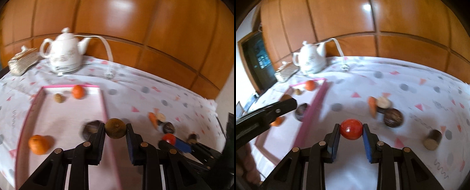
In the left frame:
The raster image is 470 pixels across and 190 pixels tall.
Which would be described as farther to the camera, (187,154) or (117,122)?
(187,154)

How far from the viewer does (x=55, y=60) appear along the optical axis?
304 millimetres

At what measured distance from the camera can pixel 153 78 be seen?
1.566 ft

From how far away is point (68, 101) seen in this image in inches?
9.57

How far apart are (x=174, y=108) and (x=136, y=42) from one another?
34.7 centimetres

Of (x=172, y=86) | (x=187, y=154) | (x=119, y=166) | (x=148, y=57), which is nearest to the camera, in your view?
(x=119, y=166)

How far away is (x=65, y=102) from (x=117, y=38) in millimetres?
370

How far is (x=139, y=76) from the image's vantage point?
45.7cm

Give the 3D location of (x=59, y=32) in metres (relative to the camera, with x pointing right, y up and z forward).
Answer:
(-0.322, 0.362, 0.395)

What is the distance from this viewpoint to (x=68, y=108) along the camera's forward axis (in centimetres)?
22.6

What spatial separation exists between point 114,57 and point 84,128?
398mm

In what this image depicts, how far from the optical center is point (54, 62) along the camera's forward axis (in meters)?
0.307

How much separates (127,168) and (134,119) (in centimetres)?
13.2

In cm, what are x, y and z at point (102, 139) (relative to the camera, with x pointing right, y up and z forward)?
(-1.4, -4.5, 9.1)

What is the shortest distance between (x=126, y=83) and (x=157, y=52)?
0.796 ft

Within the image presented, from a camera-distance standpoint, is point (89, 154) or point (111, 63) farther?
point (111, 63)

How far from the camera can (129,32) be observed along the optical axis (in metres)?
0.383

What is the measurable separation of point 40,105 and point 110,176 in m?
0.244

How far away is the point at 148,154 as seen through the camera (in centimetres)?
6.1

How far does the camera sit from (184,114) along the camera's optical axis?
33.5cm

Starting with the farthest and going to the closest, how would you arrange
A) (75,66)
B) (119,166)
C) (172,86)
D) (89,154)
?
(172,86), (75,66), (119,166), (89,154)

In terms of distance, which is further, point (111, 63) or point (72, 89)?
point (111, 63)

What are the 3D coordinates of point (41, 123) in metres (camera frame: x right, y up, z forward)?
(-0.177, -0.065, 0.167)
